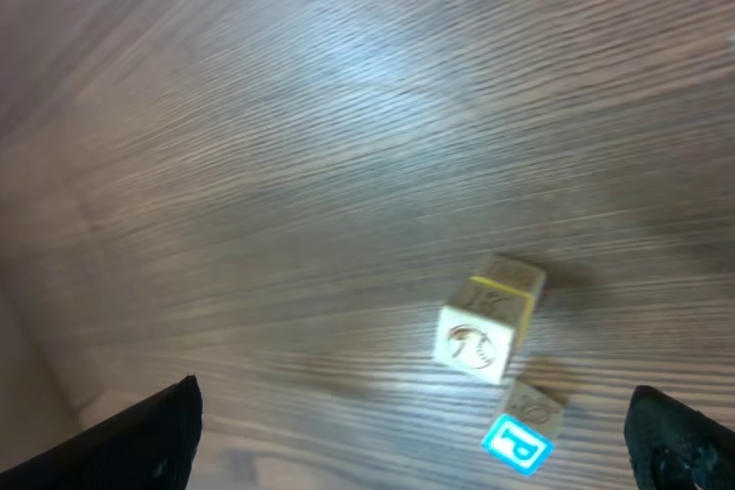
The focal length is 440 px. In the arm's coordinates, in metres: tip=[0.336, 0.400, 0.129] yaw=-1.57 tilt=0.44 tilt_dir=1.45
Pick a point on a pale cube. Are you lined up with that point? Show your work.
Pale cube: pixel (489, 328)
Spot straight below the gripper: (539, 221)
Gap right in the picture ≈ -0.005 m
Gap up in the picture ≈ -0.028 m
Picture right, in the arm's axes = (cos(yaw), sin(yaw)) = (cos(-1.57), sin(-1.57)) = (0.001, -1.000)
Picture up, in the arm's axes = (-sin(yaw), cos(yaw)) = (1.000, 0.001)
Move = gap right × picture right + gap up × picture up = -0.005 × (0.001, -1.000) + (-0.028) × (1.000, 0.001) = (-0.028, 0.005) m
New position = tip + move = (0.336, 0.400) + (-0.028, 0.005) = (0.308, 0.405) m
Distance to move = √((-0.028)² + 0.005²) = 0.028 m
Lined up (within 0.02 m)? 0.028 ≥ 0.02, so no
